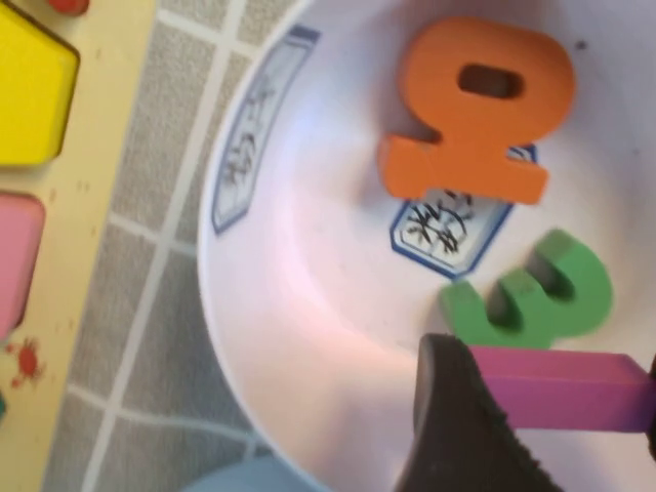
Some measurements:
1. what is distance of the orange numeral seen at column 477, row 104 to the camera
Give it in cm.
13.0 cm
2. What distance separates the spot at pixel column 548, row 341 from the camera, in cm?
14.5 cm
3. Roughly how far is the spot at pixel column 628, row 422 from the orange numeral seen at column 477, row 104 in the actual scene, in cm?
6.8 cm
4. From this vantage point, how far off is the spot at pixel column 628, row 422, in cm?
11.4 cm
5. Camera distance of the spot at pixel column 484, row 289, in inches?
6.0 in
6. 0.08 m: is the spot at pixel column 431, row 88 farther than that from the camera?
yep
